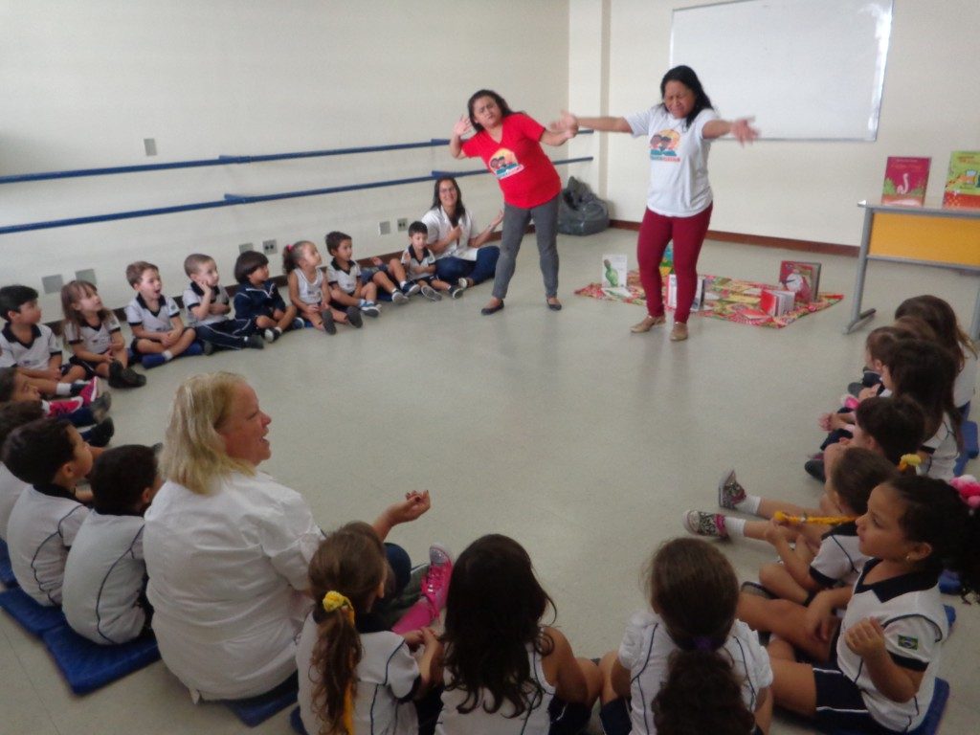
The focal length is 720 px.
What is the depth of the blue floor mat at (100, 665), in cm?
186.2
